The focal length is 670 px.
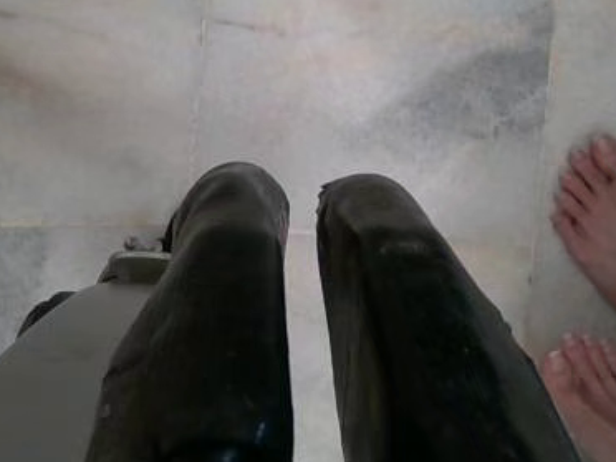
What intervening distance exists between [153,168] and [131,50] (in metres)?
0.114

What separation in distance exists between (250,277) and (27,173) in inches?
24.24

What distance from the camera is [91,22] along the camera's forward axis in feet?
1.976

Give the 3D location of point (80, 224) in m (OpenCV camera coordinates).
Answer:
(-0.220, -0.006, 0.629)

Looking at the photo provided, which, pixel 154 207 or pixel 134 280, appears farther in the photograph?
pixel 154 207

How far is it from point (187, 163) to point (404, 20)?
0.809 feet

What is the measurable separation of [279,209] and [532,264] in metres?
0.617

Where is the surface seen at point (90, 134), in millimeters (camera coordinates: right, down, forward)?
(-209, -91, 618)

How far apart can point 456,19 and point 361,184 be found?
1.913 feet

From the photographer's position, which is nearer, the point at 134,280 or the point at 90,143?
the point at 134,280

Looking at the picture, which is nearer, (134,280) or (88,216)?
(134,280)

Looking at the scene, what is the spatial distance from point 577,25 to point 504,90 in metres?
0.091

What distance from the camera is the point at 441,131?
0.641 meters

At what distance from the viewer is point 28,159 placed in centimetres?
61.8

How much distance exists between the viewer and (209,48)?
2.012 ft

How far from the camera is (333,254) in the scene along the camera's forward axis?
0.276 feet

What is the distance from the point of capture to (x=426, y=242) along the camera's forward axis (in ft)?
0.242

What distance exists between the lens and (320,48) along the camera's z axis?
0.621 m

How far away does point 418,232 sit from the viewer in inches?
2.97

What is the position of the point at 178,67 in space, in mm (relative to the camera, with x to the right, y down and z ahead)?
(-124, -155, 614)

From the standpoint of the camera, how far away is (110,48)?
23.90 inches
